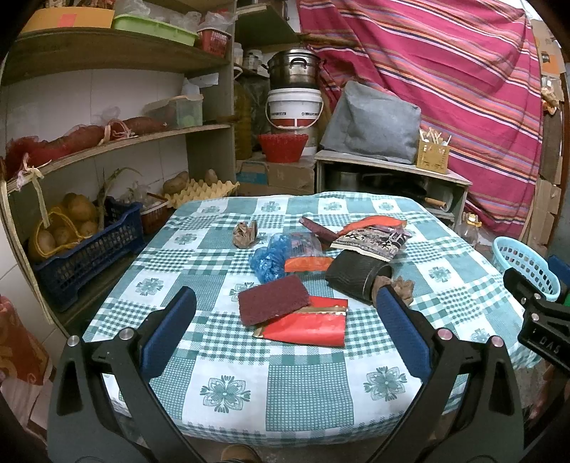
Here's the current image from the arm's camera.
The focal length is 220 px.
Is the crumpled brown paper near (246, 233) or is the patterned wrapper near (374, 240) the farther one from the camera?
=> crumpled brown paper
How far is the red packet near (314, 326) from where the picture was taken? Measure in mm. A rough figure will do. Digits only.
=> 216
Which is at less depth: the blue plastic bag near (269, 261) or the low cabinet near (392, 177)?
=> blue plastic bag
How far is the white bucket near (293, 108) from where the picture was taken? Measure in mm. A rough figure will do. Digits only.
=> 998
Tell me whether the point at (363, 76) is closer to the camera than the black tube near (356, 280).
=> no
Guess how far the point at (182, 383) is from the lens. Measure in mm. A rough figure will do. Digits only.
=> 161
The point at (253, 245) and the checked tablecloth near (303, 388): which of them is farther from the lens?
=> point at (253, 245)
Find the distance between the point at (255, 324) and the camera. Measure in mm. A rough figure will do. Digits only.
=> 241
